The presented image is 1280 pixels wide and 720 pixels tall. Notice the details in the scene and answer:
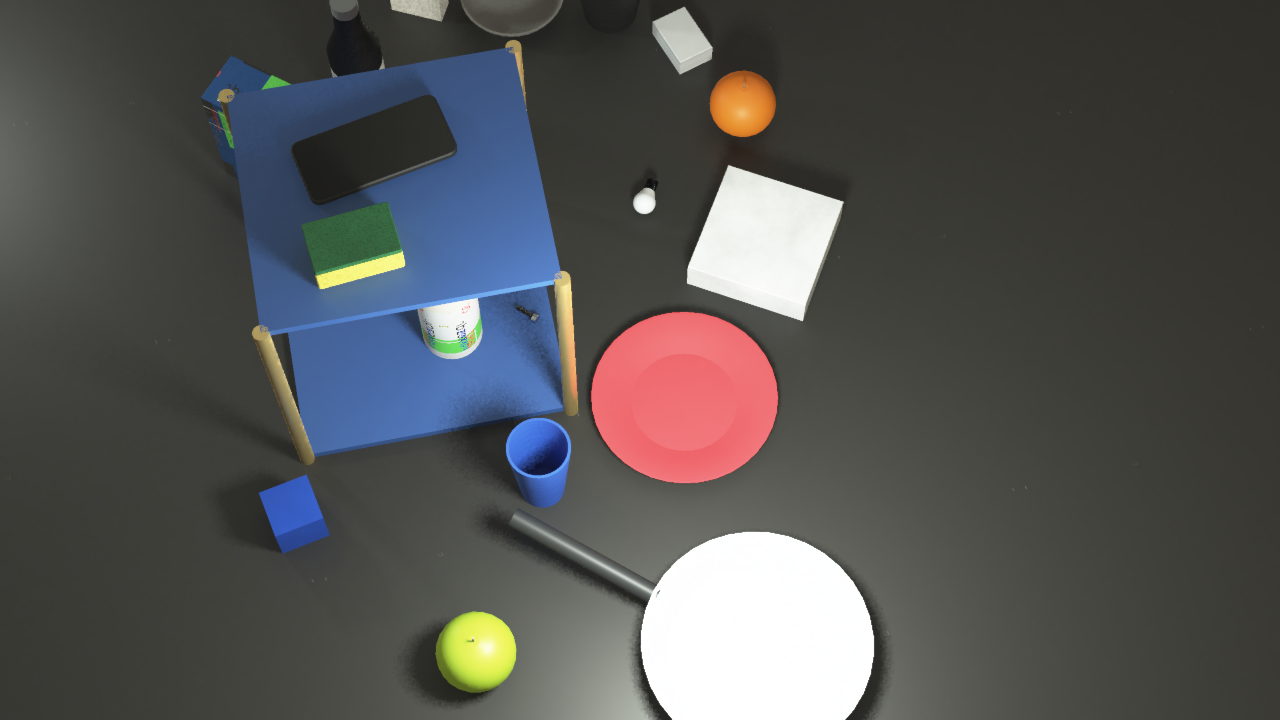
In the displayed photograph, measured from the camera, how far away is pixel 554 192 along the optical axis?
2473 mm

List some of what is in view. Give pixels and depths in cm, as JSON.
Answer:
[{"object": "phone", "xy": [373, 149], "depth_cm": 211.6}, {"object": "bulb", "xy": [646, 197], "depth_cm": 244.2}]

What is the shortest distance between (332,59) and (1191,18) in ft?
3.372

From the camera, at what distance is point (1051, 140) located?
2.504m

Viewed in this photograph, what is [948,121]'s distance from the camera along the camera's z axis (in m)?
2.514

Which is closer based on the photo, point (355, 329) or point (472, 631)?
point (472, 631)

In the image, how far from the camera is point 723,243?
2398 mm

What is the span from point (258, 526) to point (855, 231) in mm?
750

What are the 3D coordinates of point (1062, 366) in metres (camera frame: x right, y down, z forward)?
(0.471, 0.007, 2.383)

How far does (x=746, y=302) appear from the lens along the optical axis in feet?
7.918

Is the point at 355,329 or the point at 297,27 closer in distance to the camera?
the point at 355,329

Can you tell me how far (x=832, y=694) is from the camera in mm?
2223

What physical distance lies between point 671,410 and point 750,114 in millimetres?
361

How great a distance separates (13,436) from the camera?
2345 millimetres

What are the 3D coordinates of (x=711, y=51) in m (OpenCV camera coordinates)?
(0.085, -0.365, 2.531)

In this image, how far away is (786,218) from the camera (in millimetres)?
2412

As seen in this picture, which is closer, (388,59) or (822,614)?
(822,614)

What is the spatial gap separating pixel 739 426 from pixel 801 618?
22.6 cm
